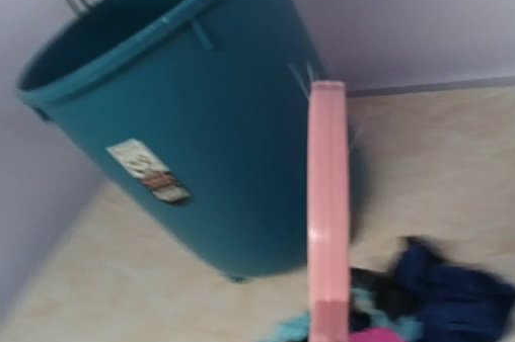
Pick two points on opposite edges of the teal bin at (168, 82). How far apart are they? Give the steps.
Physical size ≈ 19.8 cm
Opposite edges: (134, 198), (299, 15)
Size in the image = √((299 - 134)² + (198 - 15)²) = 246 px
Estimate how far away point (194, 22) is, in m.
0.32
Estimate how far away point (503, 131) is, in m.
0.50
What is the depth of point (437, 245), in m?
0.43
